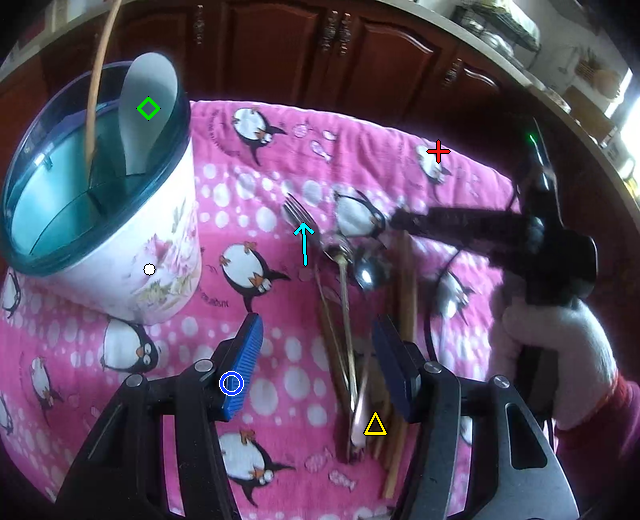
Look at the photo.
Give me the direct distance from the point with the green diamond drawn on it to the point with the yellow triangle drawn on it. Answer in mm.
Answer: 241 millimeters
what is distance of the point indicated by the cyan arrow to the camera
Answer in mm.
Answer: 210 millimeters
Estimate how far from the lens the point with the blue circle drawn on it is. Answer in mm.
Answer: 72 millimeters
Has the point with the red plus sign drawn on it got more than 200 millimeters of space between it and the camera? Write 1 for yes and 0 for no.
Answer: 1
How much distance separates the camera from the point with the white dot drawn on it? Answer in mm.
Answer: 92 millimeters
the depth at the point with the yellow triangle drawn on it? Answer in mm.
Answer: 144 millimeters
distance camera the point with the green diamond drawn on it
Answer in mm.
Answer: 87 millimeters
